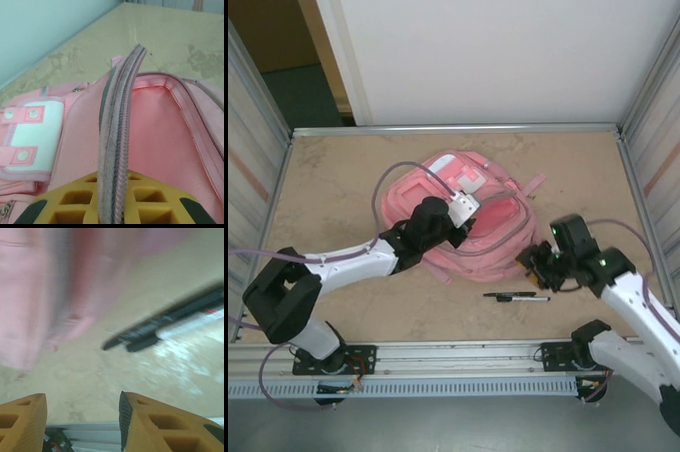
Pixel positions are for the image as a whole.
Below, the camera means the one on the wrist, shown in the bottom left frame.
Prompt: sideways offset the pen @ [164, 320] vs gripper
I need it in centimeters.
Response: 7.3 cm right

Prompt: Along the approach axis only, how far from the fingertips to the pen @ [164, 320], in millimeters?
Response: Approx. 98 mm

